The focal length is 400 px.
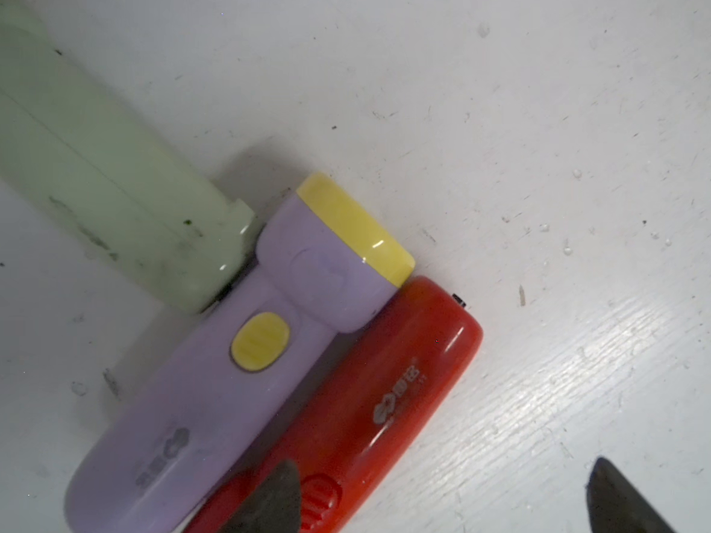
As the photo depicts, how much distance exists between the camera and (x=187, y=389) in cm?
13.1

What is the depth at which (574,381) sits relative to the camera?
168 mm

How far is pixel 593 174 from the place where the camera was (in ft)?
0.529

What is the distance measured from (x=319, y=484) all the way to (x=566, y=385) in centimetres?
11.0

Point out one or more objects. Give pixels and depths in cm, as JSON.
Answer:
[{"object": "lilac flashlight", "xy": [215, 394], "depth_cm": 13.0}]

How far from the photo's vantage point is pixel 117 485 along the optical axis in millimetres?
134

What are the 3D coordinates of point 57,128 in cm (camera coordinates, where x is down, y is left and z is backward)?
(-3.6, 7.8, -12.8)

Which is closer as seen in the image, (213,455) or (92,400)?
(213,455)

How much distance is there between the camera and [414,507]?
0.566 feet

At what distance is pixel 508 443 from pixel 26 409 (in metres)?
0.179

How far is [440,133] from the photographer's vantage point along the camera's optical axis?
0.161m

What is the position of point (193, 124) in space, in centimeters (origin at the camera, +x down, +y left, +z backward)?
(-4.9, 5.7, -16.3)

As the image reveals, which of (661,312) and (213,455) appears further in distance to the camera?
(661,312)

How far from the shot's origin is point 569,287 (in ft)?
0.541

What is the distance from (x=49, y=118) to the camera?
0.128m
